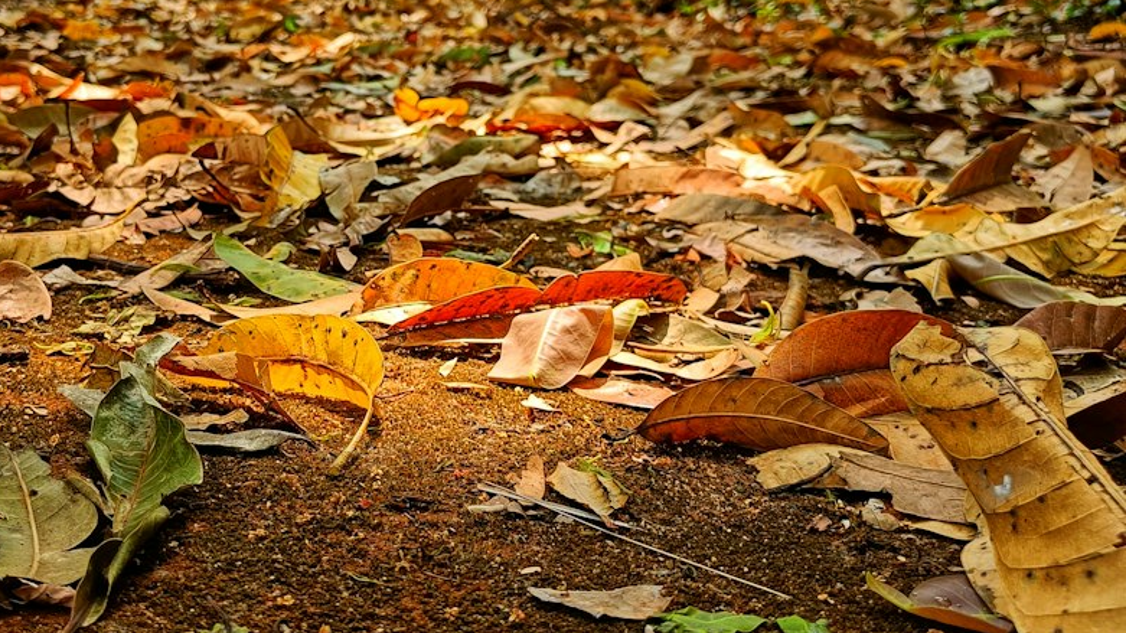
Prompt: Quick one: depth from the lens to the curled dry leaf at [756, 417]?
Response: 43.8 centimeters, roughly.

